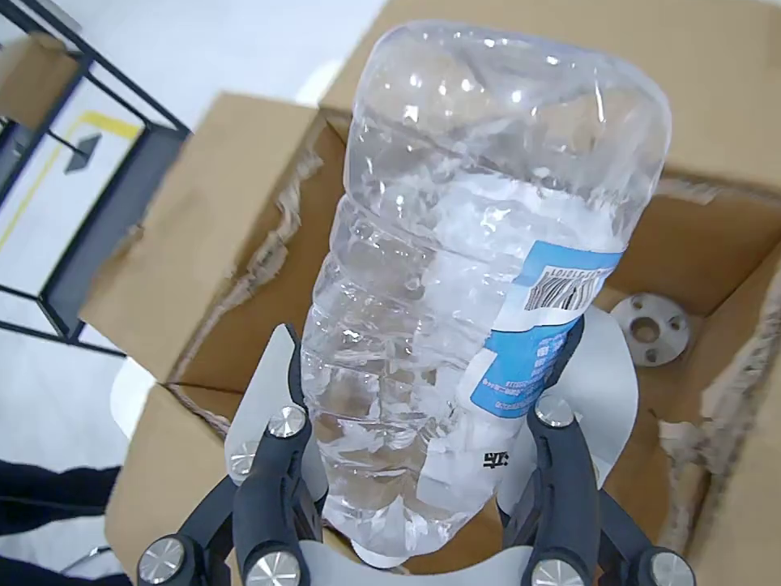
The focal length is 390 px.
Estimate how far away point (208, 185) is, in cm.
30.2
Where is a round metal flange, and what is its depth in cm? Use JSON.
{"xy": [655, 325], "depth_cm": 30.2}
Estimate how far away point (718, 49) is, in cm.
18.3
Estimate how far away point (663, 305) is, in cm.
29.7
